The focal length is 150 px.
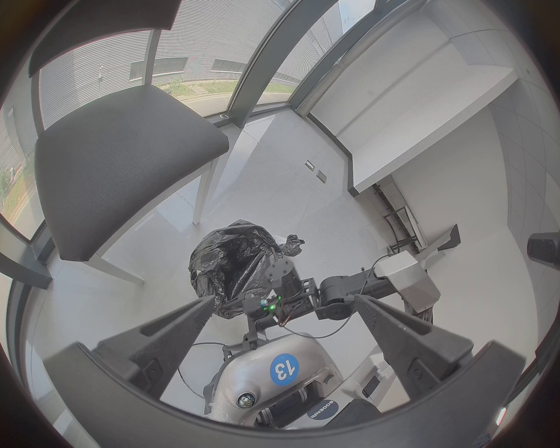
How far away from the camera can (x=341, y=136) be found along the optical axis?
7.721 ft

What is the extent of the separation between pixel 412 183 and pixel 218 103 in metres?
3.096

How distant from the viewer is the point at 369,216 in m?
1.875

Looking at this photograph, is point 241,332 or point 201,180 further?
point 241,332

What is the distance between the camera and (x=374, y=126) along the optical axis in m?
1.992

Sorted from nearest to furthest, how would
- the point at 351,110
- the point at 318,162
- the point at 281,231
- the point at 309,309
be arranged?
the point at 309,309
the point at 281,231
the point at 318,162
the point at 351,110

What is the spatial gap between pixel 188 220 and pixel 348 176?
2.102 metres

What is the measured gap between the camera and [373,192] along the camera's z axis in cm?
255.3

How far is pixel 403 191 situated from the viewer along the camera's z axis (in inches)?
90.10

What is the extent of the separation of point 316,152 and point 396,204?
2041 mm

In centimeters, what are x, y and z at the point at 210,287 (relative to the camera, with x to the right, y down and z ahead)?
(-16.5, 14.8, 32.3)

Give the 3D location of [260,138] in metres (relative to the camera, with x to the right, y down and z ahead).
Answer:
(-0.164, -0.738, 1.182)

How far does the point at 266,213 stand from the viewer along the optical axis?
0.879m

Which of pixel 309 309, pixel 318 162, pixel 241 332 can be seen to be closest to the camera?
pixel 309 309

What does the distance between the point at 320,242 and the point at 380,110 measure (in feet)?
8.161

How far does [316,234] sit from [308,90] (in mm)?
2194

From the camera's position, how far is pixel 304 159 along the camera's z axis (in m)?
1.449

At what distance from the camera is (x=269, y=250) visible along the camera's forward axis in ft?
1.591

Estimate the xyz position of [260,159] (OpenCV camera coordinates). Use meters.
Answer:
(-0.144, -0.478, 1.057)

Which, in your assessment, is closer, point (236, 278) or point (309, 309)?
point (309, 309)

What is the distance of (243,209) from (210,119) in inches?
28.03

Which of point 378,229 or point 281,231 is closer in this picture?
point 281,231

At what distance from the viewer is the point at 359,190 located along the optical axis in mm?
1702
